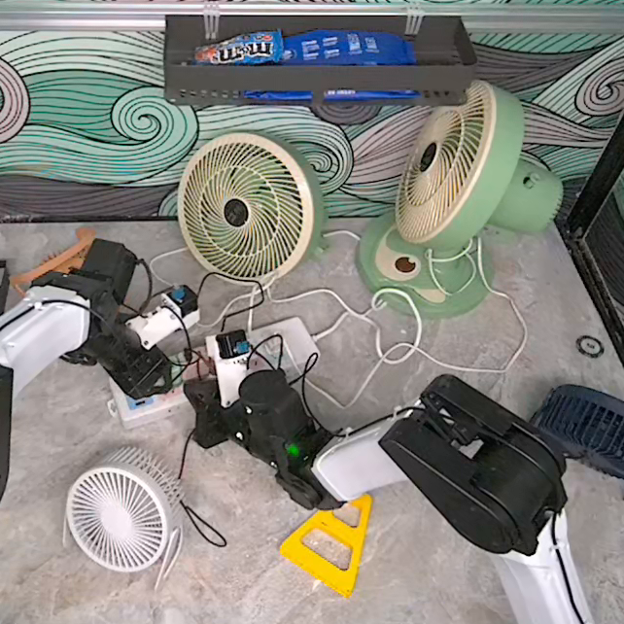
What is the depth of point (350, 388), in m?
1.018
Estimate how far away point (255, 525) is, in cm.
89.2
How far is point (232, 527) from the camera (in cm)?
89.1
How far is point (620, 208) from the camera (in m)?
1.159
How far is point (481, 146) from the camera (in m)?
0.873
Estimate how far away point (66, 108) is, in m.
1.105
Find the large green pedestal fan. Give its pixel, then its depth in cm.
(467, 180), 87.6 cm
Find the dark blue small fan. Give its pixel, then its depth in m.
(616, 438), 0.830 m
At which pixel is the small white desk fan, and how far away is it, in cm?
(120, 511), 79.9 cm
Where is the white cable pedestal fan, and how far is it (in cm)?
(429, 260), 110.4 cm
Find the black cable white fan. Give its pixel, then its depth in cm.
(123, 514), 79.7 cm
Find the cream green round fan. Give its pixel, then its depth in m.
(252, 207), 1.052 m
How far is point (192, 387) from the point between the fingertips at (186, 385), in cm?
2.7
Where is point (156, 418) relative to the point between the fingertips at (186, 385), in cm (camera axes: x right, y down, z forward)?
-4.1, 4.5, -0.5
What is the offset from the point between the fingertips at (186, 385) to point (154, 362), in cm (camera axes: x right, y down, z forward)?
-3.5, -4.6, -11.4
